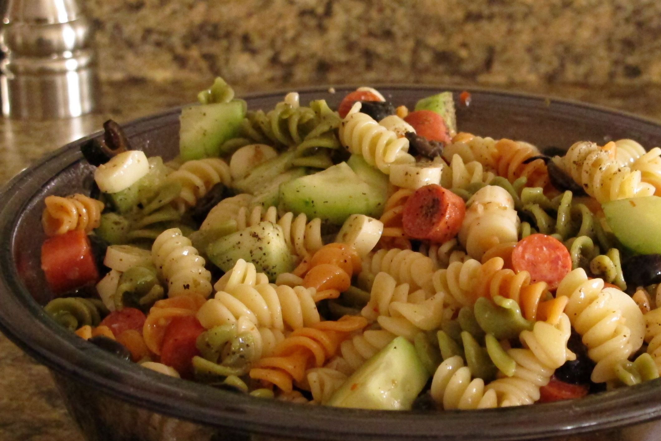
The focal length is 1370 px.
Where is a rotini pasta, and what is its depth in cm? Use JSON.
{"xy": [261, 307], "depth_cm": 45.8}
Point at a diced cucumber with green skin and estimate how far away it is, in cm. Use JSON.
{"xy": [336, 193], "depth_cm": 50.2}
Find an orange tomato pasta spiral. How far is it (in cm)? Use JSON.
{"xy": [304, 351], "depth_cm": 45.1}
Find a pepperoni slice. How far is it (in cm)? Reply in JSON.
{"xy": [432, 214], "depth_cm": 48.1}
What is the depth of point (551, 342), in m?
0.423
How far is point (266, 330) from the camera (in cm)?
46.4
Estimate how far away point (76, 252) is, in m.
0.499
